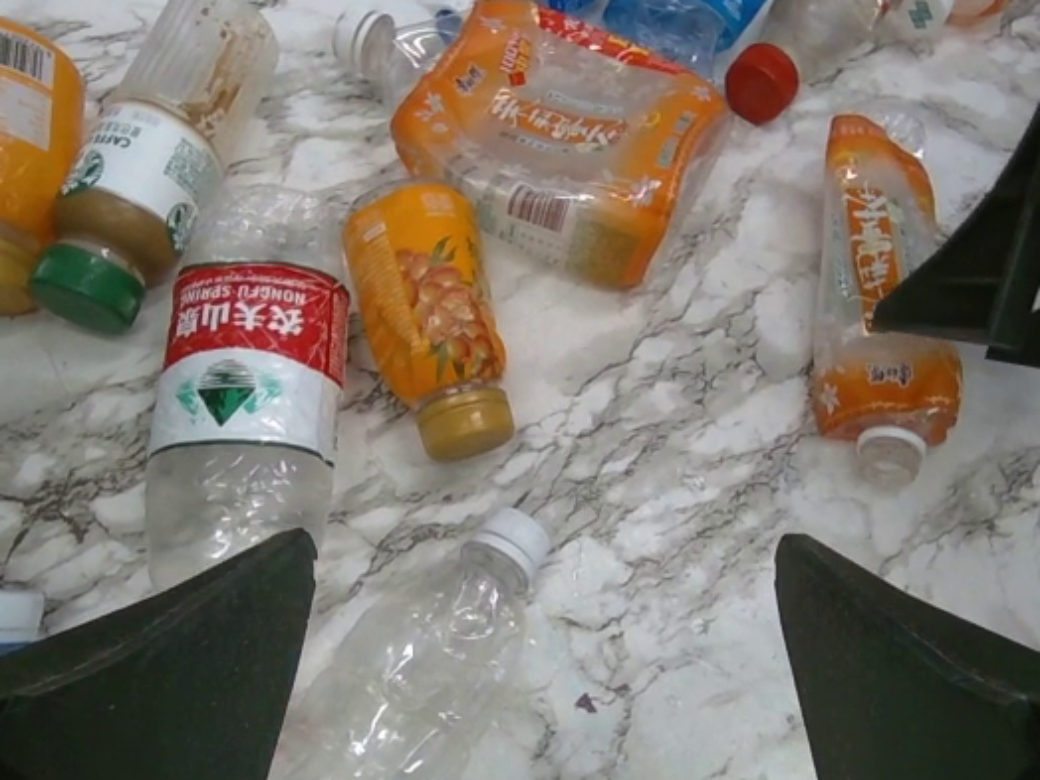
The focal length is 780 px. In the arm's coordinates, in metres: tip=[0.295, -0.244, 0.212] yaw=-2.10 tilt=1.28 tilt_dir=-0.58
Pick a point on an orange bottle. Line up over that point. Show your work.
Orange bottle: pixel (8, 88)
Spot straight below the gripper: (479, 667)
Gap right in the picture ≈ -0.208 m
Gap up in the picture ≈ 0.223 m
Picture right, in the arm's axes = (cos(yaw), sin(yaw)) = (cos(-2.10), sin(-2.10)) = (-0.505, -0.863)
Picture up, in the arm's axes = (-sin(yaw), cos(yaw)) = (0.863, -0.505)
Move = gap right × picture right + gap up × picture up = -0.208 × (-0.505, -0.863) + 0.223 × (0.863, -0.505) = (0.297, 0.067) m
Goal = tip + move = (0.295, -0.244) + (0.297, 0.067) = (0.592, -0.177) m
Length of the move = √(0.297² + 0.067²) = 0.304 m
Lined up already (within 0.02 m)? 0.304 ≥ 0.02, so no
